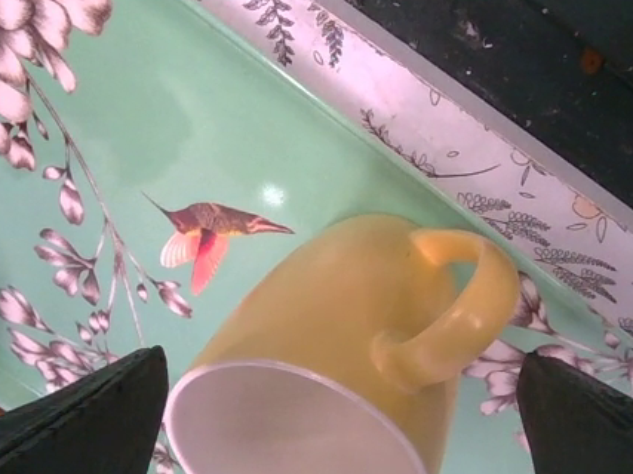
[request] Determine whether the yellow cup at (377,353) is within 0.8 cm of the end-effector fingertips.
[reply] Nope.
